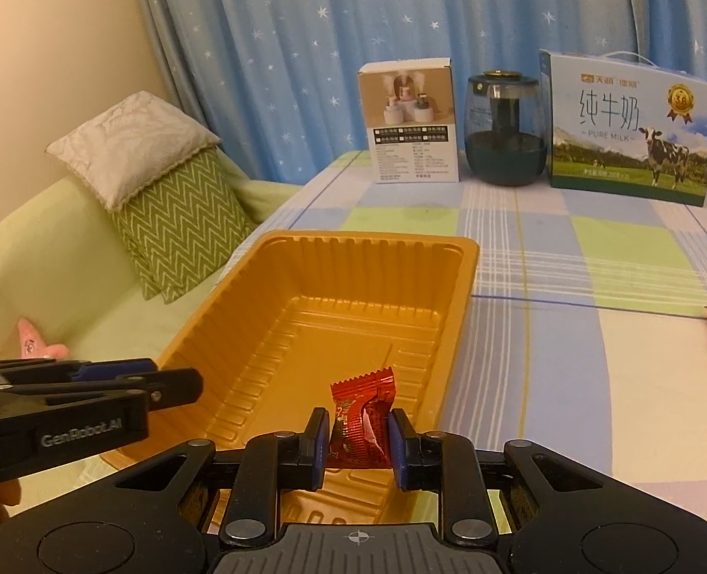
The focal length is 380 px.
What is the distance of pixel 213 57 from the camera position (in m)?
1.111

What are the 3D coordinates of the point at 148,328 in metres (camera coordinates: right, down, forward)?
(-0.583, 0.106, 0.990)

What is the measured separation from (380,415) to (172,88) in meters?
1.594

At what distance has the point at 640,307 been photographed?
0.298 metres

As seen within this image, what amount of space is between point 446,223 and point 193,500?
444 mm

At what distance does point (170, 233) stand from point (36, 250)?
0.449 metres

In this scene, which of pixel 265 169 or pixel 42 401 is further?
pixel 265 169

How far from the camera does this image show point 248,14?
37.44 inches

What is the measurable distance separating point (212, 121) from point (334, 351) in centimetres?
129.1

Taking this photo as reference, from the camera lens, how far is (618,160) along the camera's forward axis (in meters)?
0.441

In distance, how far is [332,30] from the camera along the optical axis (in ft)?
2.745

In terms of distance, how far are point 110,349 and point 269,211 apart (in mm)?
658

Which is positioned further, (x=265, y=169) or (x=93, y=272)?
(x=265, y=169)

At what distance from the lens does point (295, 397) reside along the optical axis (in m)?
0.301

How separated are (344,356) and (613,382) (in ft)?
0.742

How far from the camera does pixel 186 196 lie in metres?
1.071

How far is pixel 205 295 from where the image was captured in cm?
106.2

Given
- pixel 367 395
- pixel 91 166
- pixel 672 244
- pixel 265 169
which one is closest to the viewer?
pixel 367 395

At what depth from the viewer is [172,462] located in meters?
0.077

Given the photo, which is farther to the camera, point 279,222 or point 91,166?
point 91,166

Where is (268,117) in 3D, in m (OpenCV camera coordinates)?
(-0.275, -0.563, 1.170)

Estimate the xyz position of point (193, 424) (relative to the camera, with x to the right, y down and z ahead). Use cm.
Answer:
(-12.8, 10.8, 27.7)

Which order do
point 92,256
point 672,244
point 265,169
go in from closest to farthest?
point 672,244 < point 92,256 < point 265,169
